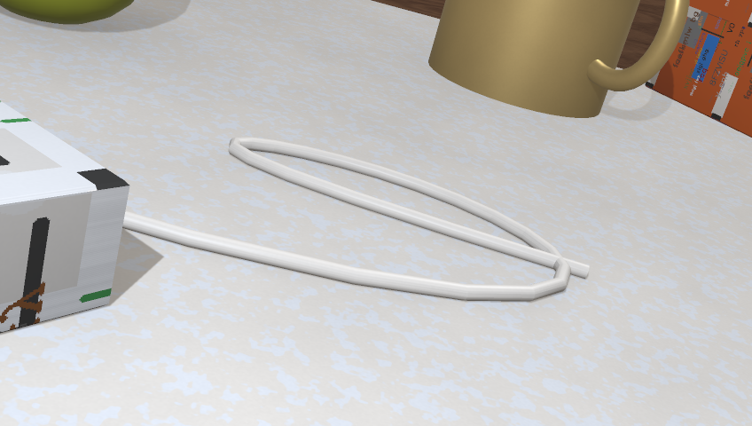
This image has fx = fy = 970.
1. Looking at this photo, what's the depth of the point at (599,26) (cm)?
44.4 cm
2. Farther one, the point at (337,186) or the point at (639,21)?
The point at (639,21)
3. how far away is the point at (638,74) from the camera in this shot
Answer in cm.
43.1 cm
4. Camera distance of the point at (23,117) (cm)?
20.2 cm
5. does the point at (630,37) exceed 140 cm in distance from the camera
Yes
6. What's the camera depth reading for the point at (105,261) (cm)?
19.0 cm
